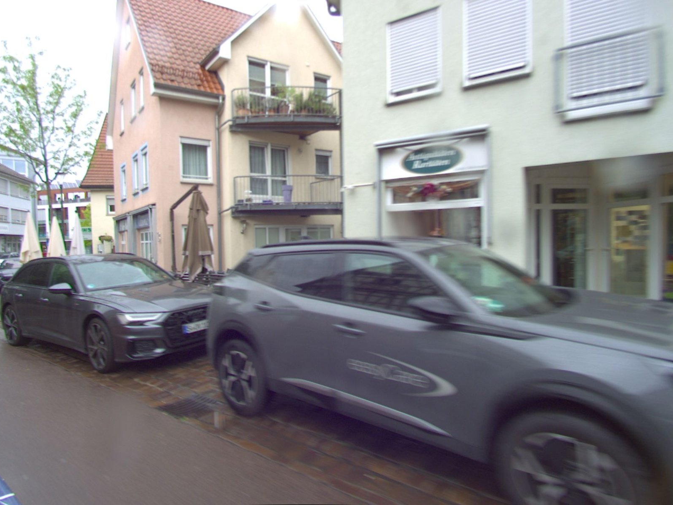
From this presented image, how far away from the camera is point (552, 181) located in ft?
26.0

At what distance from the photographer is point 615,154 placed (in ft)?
19.7

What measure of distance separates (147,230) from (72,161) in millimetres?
4753

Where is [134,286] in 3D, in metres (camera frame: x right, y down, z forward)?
(-2.96, 0.48, 5.95)

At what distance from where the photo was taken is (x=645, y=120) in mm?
5826

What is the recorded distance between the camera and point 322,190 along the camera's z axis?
51.9 feet

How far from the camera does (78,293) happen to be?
5537mm

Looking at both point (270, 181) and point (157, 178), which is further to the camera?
point (270, 181)

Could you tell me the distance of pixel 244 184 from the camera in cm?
1381

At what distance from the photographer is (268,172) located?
14.5m

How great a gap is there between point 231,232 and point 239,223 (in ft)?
1.38

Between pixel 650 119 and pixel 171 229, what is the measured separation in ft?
37.5

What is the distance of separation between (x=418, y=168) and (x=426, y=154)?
0.25 meters

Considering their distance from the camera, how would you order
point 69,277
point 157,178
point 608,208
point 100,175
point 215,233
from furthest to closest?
point 100,175 → point 215,233 → point 157,178 → point 608,208 → point 69,277

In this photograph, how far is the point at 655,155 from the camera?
602 centimetres

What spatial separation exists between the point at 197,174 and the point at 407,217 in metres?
8.72

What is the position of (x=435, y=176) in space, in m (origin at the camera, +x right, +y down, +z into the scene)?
(1.67, -1.26, 7.27)

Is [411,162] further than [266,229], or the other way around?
[266,229]

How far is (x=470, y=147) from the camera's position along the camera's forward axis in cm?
691

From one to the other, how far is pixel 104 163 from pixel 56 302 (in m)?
27.6

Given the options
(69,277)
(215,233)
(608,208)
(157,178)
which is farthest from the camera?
(215,233)

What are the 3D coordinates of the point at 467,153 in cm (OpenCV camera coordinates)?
(210, -155, 694)

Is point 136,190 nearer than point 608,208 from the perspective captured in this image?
No
